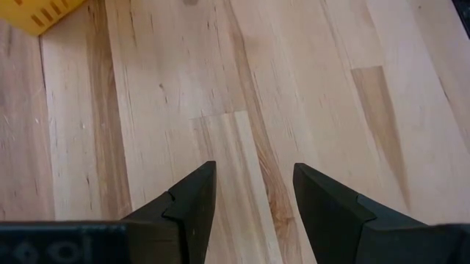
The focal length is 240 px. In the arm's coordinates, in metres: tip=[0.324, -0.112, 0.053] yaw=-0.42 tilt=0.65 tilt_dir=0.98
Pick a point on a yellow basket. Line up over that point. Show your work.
Yellow basket: pixel (31, 15)
Spot straight below the gripper: (240, 185)
Gap right in the picture ≈ -0.133 m
Gap up in the picture ≈ 0.097 m
Picture right, in the arm's axes = (cos(yaw), sin(yaw)) = (cos(-0.42), sin(-0.42)) = (0.913, -0.408)
Picture up, in the arm's axes = (-sin(yaw), cos(yaw)) = (0.408, 0.913)
Move = gap right * picture right + gap up * picture up = -0.133 * (0.913, -0.408) + 0.097 * (0.408, 0.913) = (-0.082, 0.143) m
Goal = tip + move = (0.324, -0.112) + (-0.082, 0.143) = (0.242, 0.031) m
Length of the move = sqrt((-0.082)^2 + 0.143^2) = 0.165 m
Lined up already (within 0.02 m)? 0.165 >= 0.02, so no
